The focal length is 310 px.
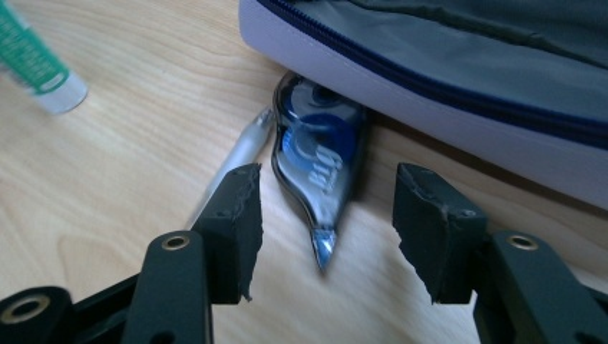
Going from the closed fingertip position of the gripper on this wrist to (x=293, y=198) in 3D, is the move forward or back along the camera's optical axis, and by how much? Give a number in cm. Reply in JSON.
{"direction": "forward", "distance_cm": 2.2}

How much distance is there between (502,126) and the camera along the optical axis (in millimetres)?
104

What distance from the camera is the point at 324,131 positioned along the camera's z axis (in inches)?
4.81

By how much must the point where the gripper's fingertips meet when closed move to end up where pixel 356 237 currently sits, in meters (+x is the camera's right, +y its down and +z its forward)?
(0.012, 0.019, 0.010)

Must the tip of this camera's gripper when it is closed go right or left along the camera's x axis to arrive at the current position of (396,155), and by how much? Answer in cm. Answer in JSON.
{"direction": "right", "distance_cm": 3.3}

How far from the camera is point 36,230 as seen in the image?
0.141 metres

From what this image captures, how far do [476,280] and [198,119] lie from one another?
0.143 m

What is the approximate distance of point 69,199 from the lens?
0.483ft

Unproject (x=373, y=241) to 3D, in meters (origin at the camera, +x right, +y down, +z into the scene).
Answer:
(0.027, 0.027, 0.121)

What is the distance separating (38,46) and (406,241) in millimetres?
194

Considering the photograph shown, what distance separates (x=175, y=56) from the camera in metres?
0.194

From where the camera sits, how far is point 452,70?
0.149m

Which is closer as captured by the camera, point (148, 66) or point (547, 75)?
point (547, 75)

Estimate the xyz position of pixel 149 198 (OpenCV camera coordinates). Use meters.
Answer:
(-0.070, 0.012, 0.143)

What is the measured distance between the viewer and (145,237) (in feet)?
0.436

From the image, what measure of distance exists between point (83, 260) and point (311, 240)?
0.321 feet

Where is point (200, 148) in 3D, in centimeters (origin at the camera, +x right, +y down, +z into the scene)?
(-5.1, -1.2, 15.4)

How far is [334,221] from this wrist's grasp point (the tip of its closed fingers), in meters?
0.014

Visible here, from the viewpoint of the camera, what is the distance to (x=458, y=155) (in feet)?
0.445

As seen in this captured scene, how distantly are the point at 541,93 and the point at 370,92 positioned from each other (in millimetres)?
79

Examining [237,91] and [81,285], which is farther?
[237,91]

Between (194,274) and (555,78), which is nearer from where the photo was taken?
(194,274)

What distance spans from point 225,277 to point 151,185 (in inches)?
3.67

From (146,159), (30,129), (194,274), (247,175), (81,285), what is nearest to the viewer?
(194,274)

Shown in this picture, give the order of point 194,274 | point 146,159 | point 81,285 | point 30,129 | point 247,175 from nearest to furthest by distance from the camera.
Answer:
point 194,274
point 247,175
point 81,285
point 146,159
point 30,129

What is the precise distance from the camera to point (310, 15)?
0.173 m

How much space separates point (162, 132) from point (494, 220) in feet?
0.518
